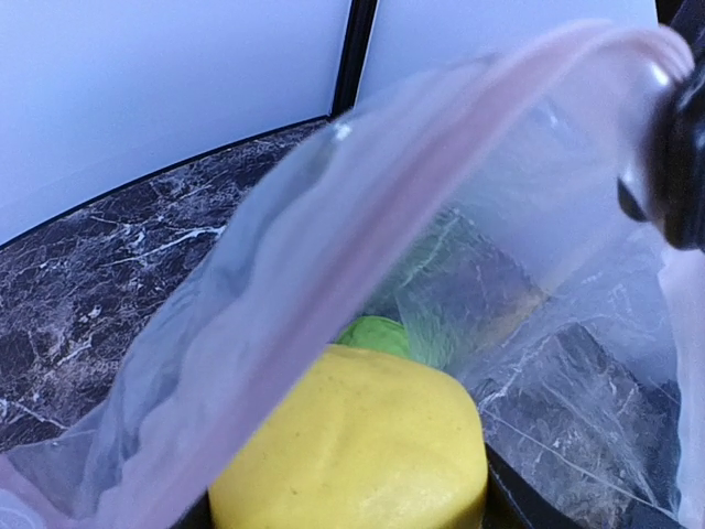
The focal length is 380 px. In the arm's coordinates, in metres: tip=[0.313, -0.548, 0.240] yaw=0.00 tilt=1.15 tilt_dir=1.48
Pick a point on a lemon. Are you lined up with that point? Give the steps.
Lemon: pixel (372, 445)
Spot straight below the gripper: (352, 466)
Gap right in the image ≈ -0.003 m
Gap up in the image ≈ -0.003 m
Image right, in the arm's axes = (cos(yaw), sin(yaw)) = (cos(0.00), sin(0.00)) = (1.000, 0.000)
Image up, in the arm's axes = (-sin(yaw), cos(yaw)) = (0.000, 1.000)
Move = gap right × image right + gap up × image up = -0.003 × (1.000, 0.000) + (-0.003) × (0.000, 1.000) = (-0.003, -0.003) m
New position = tip + move = (0.313, -0.548) + (-0.003, -0.003) = (0.310, -0.551) m
Length of the move = √((-0.003)² + (-0.003)²) = 0.004 m
Lined up (within 0.02 m)? 0.004 < 0.02, so yes
